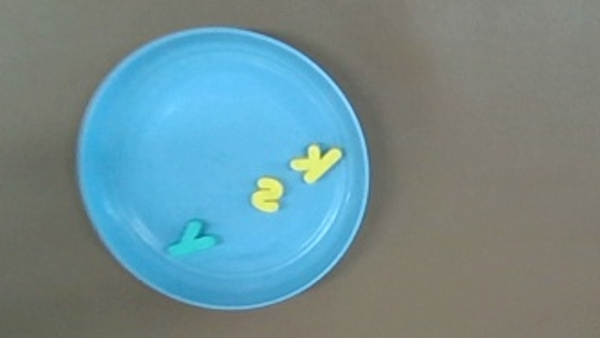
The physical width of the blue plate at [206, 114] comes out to 20 cm.
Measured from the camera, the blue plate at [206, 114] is 49 cm away.
